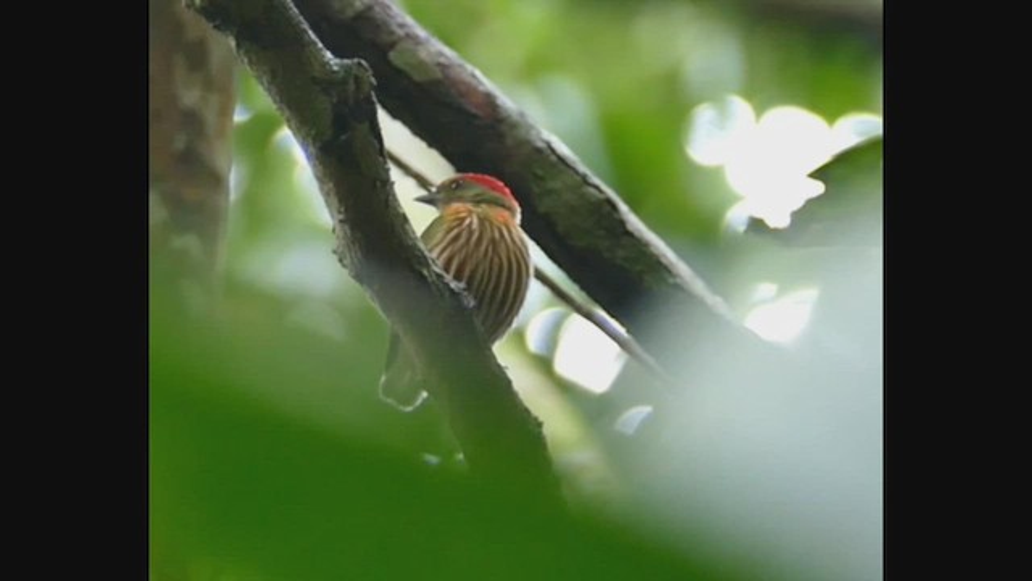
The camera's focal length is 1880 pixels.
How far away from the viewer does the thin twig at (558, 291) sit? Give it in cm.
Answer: 72.6 cm or so.
